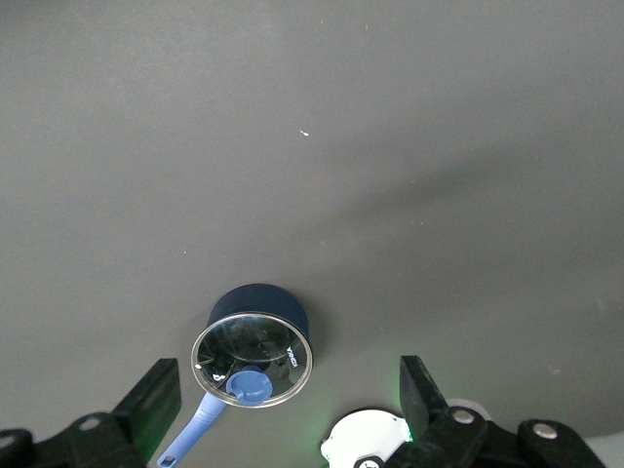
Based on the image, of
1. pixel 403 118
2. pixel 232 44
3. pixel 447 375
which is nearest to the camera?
pixel 232 44

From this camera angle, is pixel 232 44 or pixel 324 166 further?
pixel 324 166

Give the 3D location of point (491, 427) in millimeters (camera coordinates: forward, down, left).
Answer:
(106, 54, -50)

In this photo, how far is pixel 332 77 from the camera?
1.536ft

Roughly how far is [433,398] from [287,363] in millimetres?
461

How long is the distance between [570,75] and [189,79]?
482 mm

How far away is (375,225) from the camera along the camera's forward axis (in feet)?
1.812

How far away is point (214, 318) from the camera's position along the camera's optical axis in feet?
1.767

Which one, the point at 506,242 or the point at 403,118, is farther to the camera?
the point at 506,242

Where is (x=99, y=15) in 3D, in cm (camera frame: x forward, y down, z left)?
(43.0, -25.6, 24.8)

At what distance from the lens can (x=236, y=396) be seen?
50.4cm

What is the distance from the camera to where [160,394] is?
0.134m

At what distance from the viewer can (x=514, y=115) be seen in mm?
497

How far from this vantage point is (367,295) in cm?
59.9

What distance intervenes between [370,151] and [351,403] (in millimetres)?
458

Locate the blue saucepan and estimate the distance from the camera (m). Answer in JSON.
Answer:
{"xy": [253, 340], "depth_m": 0.536}

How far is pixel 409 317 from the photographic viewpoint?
62.0 cm

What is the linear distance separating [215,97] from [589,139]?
505 mm
